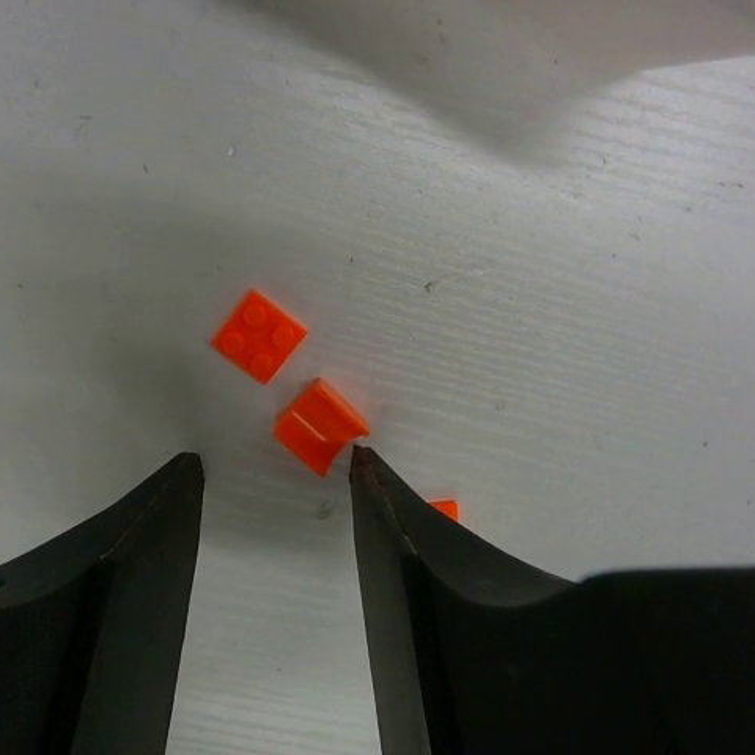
Does the flat orange square at (260, 335) need to be pushed right or left to be horizontally centred in the photo?
right
What should the robot do to move the orange sloped lego at (323, 425) to where the flat orange square at (260, 335) is? Give the distances along the camera's left/right, up/down and forward/back. Measure in mm. Positive means right and up and forward.
[-15, 21, -4]
